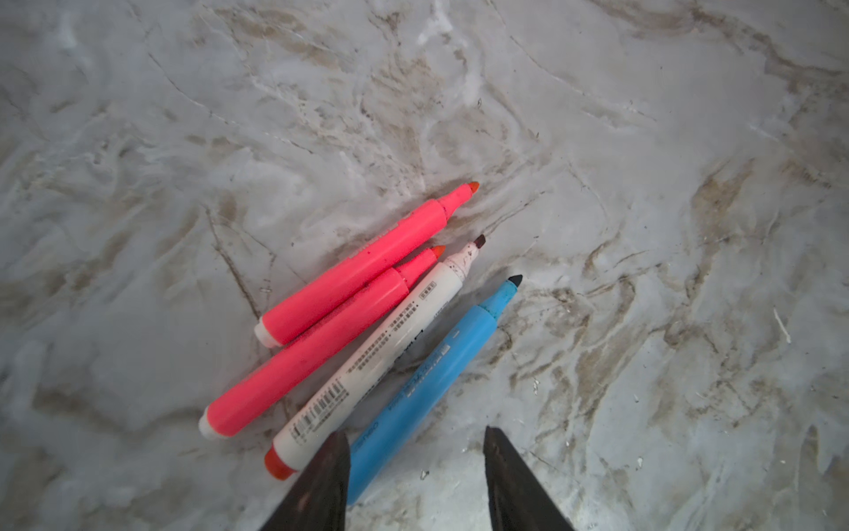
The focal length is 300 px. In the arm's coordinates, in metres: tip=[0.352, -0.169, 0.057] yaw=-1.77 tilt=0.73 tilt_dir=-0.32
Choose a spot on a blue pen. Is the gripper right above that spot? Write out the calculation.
Blue pen: at (441, 363)
Spot straight below the gripper: (412, 425)
Error right in the image ≈ 0.013 m
Error up in the image ≈ 0.023 m
Image right, in the arm's axes = (cos(yaw), sin(yaw)) = (cos(-1.77), sin(-1.77)) = (-0.198, -0.980)
Image up, in the arm's axes = (-sin(yaw), cos(yaw)) = (0.980, -0.198)
Move = error right × image right + error up × image up = 0.013 × (-0.198, -0.980) + 0.023 × (0.980, -0.198) = (0.020, -0.017) m
Target = tip + move = (0.352, -0.169) + (0.020, -0.017) = (0.372, -0.186) m
Length of the move = √(0.020² + (-0.017)²) = 0.026 m
Lined up (within 0.02 m)? 0.026 ≥ 0.02, so no
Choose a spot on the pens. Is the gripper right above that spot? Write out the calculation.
Pens: at (321, 338)
Spot straight below the gripper: (412, 425)
Error right in the image ≈ -0.039 m
Error up in the image ≈ 0.033 m
Image right, in the arm's axes = (cos(yaw), sin(yaw)) = (cos(-1.77), sin(-1.77)) = (-0.198, -0.980)
Image up, in the arm's axes = (-sin(yaw), cos(yaw)) = (0.980, -0.198)
Move = error right × image right + error up × image up = -0.039 × (-0.198, -0.980) + 0.033 × (0.980, -0.198) = (0.040, 0.032) m
Target = tip + move = (0.352, -0.169) + (0.040, 0.032) = (0.392, -0.137) m
Length of the move = √(0.040² + 0.032²) = 0.051 m
Lined up (within 0.02 m)? 0.051 ≥ 0.02, so no
